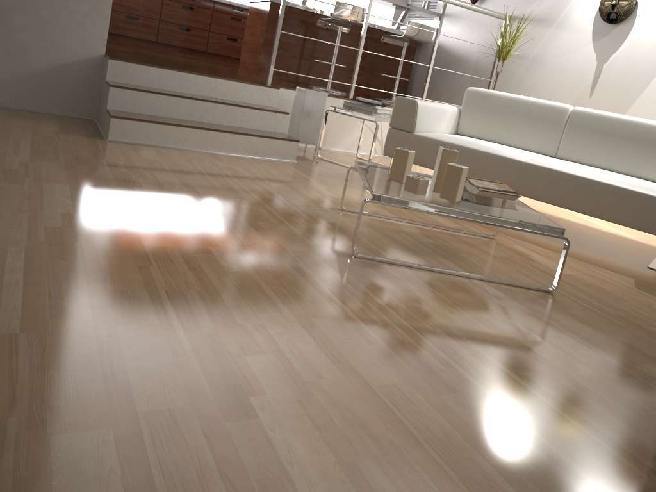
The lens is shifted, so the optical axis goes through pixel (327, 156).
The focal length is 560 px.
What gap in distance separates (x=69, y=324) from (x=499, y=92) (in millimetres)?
3267

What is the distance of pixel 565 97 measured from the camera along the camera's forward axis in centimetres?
470

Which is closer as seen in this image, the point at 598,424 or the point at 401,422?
the point at 401,422

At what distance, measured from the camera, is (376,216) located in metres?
2.73

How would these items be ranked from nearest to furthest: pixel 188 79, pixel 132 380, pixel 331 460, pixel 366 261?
pixel 331 460 → pixel 132 380 → pixel 366 261 → pixel 188 79

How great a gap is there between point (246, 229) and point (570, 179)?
177 cm

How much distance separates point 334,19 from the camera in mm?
5324

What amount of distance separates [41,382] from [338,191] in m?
2.21

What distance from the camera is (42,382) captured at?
1.00 m

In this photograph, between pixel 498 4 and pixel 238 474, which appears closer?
pixel 238 474

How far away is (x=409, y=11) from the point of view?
6.24m

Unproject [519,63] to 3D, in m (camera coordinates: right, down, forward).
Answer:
(1.77, -0.85, 5.18)

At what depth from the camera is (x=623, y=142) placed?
333 cm

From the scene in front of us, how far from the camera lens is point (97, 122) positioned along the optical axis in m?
3.74

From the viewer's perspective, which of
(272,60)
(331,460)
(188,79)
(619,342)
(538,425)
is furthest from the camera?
(272,60)

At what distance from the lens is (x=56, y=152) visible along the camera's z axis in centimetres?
271

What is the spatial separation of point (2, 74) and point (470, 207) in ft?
10.1

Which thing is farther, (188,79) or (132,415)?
(188,79)

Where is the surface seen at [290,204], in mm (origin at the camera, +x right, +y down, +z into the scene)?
(-176, 225, 2641)

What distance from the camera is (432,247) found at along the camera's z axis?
94.2 inches

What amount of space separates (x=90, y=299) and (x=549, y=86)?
441 centimetres

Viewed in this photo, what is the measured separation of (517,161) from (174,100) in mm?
2130

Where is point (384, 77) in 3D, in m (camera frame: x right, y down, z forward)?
(0.64, -0.89, 6.36)
